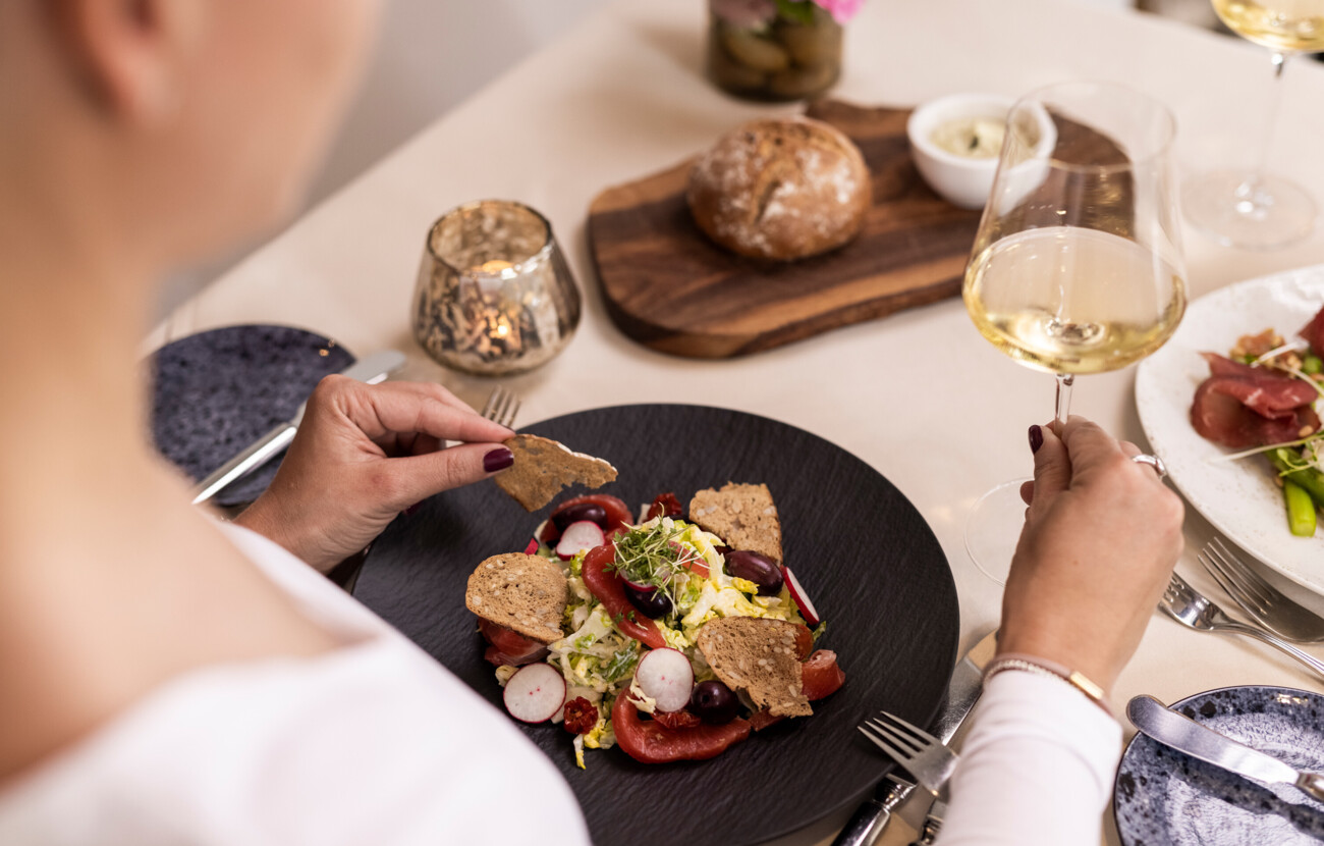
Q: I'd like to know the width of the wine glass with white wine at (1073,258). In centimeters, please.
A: approx. 8.4 cm
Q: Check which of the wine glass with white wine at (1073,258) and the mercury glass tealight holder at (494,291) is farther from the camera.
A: the mercury glass tealight holder
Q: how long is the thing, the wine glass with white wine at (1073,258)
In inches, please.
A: approx. 7.9 in
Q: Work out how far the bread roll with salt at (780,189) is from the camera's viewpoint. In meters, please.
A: approx. 0.788 m
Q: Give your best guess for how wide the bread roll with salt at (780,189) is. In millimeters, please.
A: approx. 97 mm
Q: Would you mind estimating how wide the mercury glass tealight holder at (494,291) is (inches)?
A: approx. 3.3 in
